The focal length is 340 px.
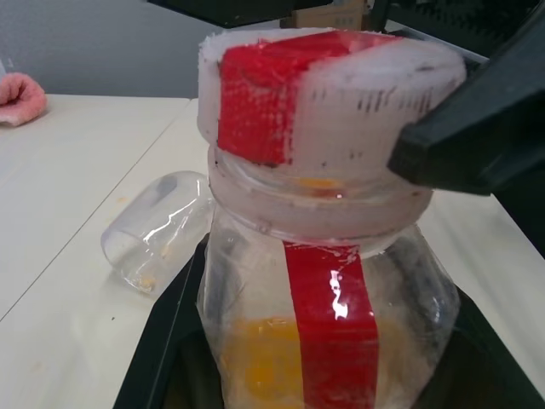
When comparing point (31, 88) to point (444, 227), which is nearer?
point (444, 227)

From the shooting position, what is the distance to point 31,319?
8.79 inches

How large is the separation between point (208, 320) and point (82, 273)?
23.9 centimetres

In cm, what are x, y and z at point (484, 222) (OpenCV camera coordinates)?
(19.1, 1.4, 29.9)

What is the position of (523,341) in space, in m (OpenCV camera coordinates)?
(0.158, 0.085, 0.208)

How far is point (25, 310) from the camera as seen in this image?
0.230 metres

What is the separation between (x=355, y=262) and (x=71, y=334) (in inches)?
8.84

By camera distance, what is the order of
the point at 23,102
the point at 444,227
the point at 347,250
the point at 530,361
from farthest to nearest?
the point at 23,102 > the point at 444,227 > the point at 530,361 > the point at 347,250

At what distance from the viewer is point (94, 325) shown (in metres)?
0.219

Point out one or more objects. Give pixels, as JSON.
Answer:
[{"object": "wine glass", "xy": [157, 231]}]

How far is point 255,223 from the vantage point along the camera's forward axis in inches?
2.41

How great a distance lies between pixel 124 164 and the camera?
0.398 metres

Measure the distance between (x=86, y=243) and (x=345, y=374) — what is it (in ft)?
0.933

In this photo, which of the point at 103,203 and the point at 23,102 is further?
the point at 23,102

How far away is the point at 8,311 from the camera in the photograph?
229mm

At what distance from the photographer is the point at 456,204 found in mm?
321

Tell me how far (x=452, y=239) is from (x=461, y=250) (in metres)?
0.013

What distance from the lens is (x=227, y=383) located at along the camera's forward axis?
0.204ft
